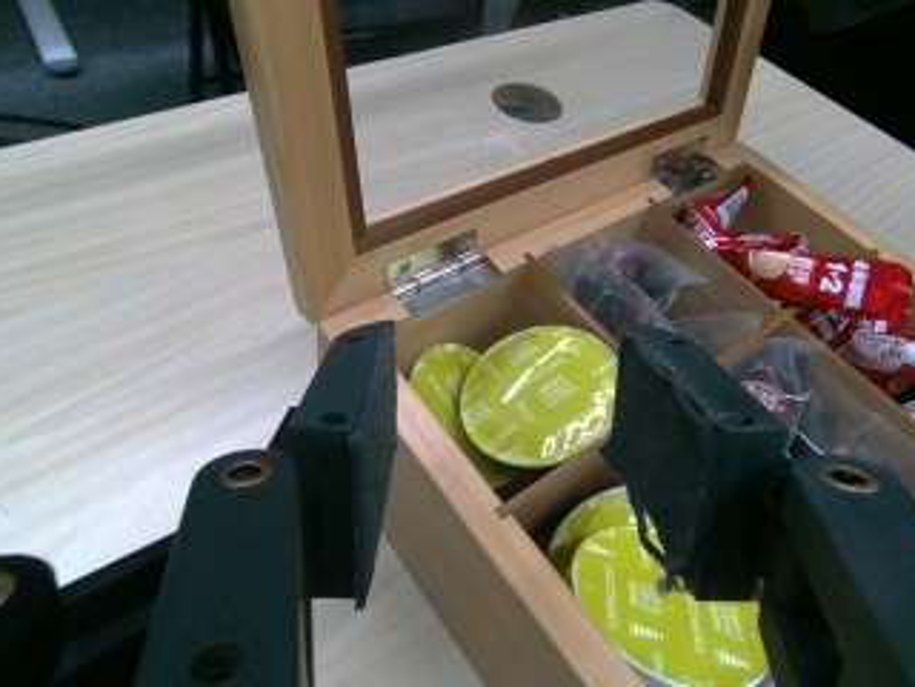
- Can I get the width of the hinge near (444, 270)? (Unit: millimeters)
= 19
